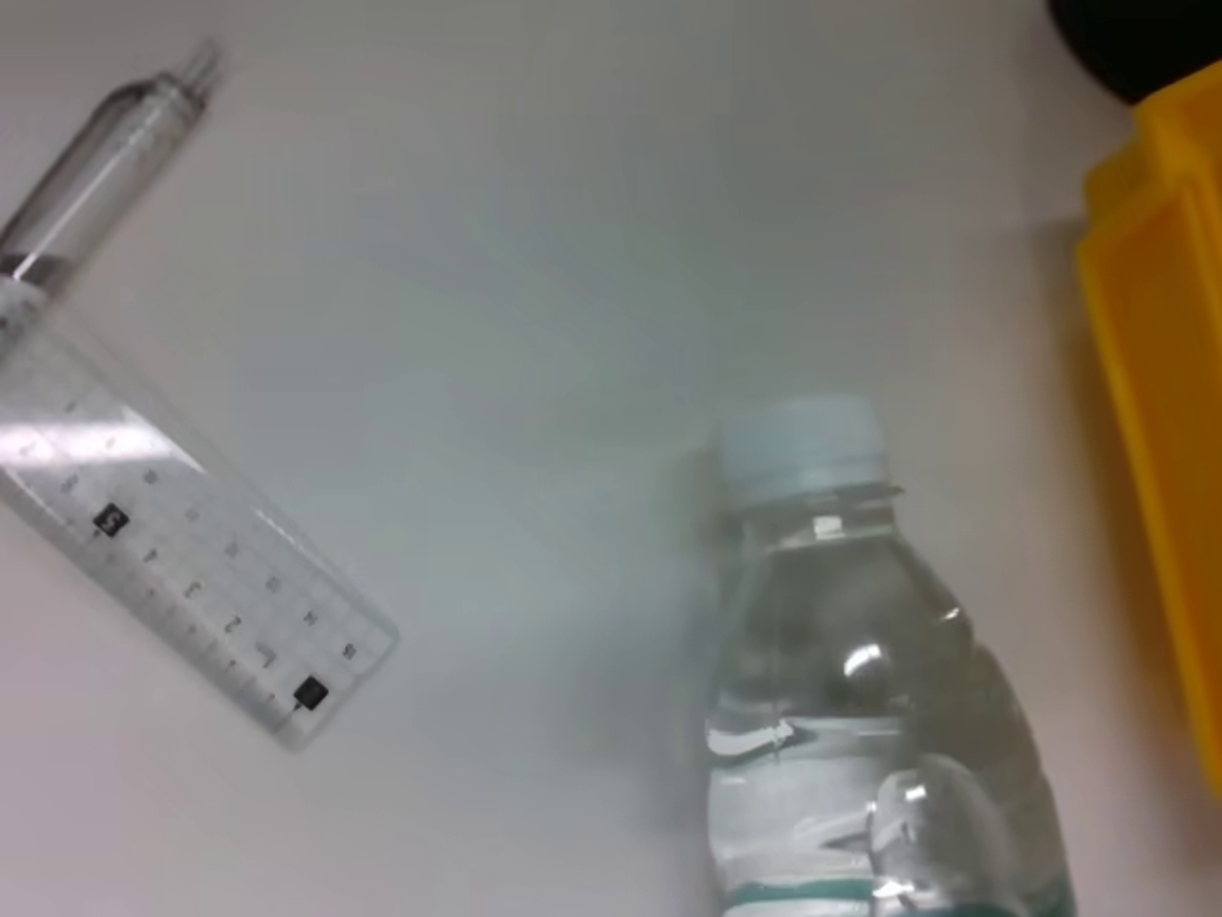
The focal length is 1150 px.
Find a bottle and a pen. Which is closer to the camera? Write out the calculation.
Bottle: pixel (869, 726), depth ≈ 20.5 cm
Pen: pixel (96, 172), depth ≈ 23.1 cm
Comparison: 20.5 < 23.1
Closer: bottle
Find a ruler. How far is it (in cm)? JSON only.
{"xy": [193, 554], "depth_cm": 22.6}
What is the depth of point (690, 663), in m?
0.237
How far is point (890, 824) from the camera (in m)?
0.199
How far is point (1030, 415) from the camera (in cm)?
25.5
